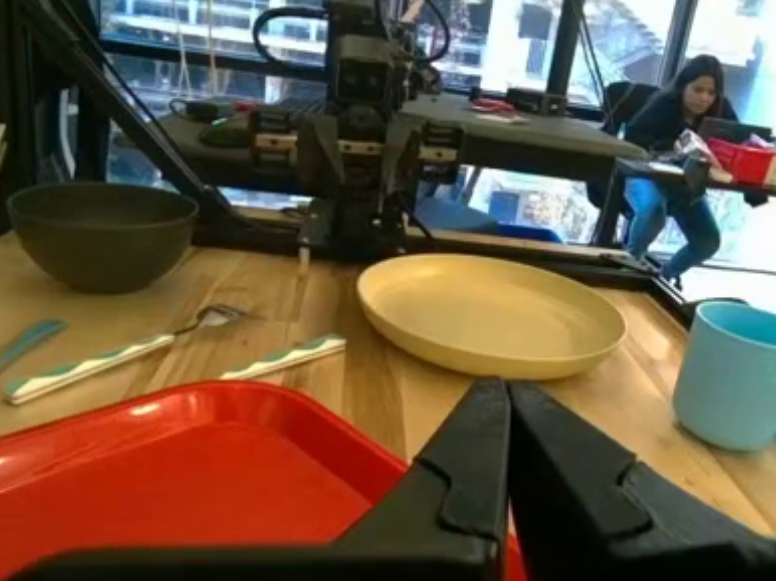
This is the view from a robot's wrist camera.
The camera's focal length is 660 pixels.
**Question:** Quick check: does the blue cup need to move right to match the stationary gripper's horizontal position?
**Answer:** No.

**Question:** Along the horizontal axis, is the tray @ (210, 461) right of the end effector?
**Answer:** No.

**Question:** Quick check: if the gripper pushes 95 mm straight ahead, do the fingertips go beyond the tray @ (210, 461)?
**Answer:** No.

